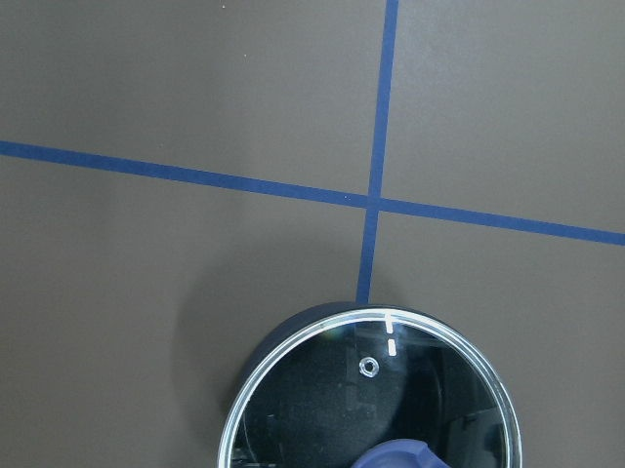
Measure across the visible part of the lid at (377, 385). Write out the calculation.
Actual size ≈ 15.2 cm
Edge pixels: (242, 385), (501, 385)
Size in pixels = 501 - 242 = 259 px
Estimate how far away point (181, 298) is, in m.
0.329
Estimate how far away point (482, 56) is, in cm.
37.2
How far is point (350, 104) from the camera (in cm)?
35.4
